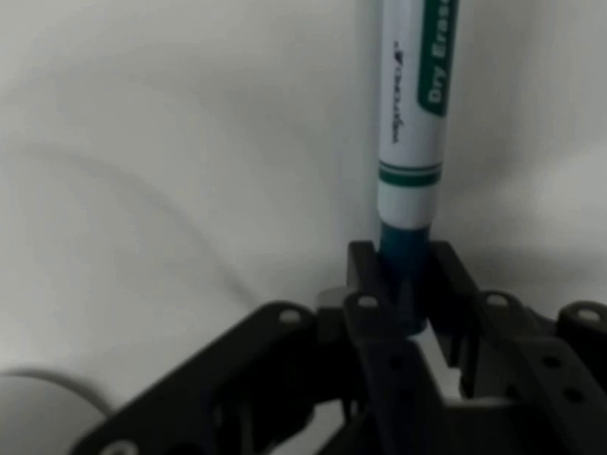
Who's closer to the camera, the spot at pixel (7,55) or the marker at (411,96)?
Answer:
the marker at (411,96)
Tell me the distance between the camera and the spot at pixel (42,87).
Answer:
161mm
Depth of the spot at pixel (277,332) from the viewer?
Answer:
114mm
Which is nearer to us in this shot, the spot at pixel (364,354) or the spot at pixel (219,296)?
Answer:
the spot at pixel (364,354)
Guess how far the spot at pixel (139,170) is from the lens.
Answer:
168mm
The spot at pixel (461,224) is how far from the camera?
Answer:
168mm
